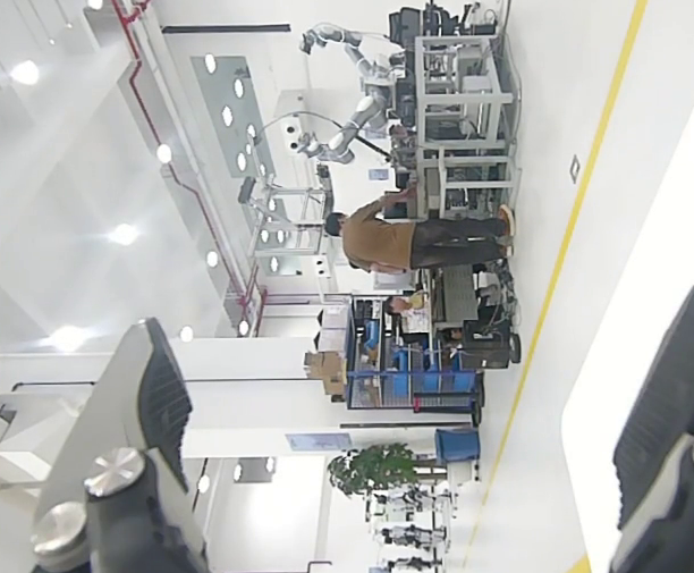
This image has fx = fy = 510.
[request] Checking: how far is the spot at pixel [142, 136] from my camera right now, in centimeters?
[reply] 629.7 cm
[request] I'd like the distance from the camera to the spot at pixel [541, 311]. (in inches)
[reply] 129.2 in
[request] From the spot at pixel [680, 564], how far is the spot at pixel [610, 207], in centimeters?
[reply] 243.6 cm
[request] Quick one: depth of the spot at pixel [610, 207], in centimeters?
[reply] 216.1 cm
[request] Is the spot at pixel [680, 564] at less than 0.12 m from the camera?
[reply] yes
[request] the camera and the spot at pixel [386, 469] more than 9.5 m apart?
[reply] no
